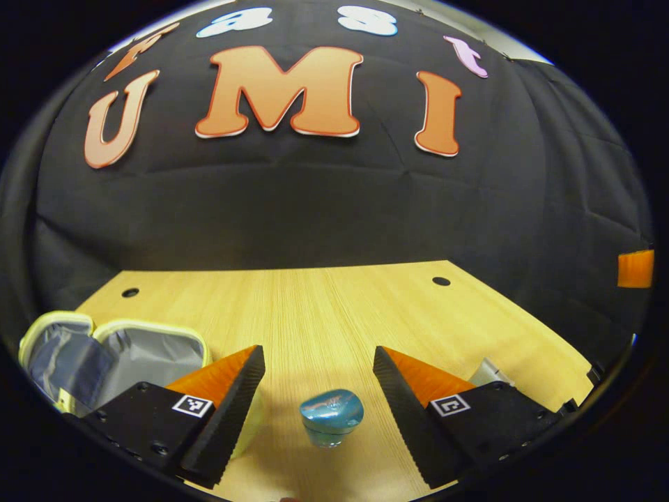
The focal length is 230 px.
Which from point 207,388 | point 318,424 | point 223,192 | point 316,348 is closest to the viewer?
point 207,388

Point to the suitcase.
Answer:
(114, 352)

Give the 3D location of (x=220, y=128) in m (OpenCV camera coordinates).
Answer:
(-0.250, -0.317, 0.383)

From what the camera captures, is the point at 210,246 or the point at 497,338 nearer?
the point at 497,338

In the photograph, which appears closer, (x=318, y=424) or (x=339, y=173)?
(x=318, y=424)

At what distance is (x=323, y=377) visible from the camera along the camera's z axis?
10.94 inches

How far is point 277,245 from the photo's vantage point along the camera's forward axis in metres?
0.565

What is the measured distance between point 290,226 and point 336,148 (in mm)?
247

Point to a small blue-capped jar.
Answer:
(329, 415)

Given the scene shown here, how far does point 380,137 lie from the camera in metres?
0.482

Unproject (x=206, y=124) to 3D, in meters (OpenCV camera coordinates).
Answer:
(-0.283, -0.332, 0.368)

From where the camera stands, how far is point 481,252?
2.479 feet

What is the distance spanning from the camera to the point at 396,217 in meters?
0.602

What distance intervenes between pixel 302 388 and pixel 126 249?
0.651 meters

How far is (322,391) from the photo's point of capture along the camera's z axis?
251mm

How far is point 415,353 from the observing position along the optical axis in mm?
326

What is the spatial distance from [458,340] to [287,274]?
0.455 meters

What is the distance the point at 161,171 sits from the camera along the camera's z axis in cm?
38.5

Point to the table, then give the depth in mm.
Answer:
(320, 307), 454 mm

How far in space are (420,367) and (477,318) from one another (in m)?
0.422
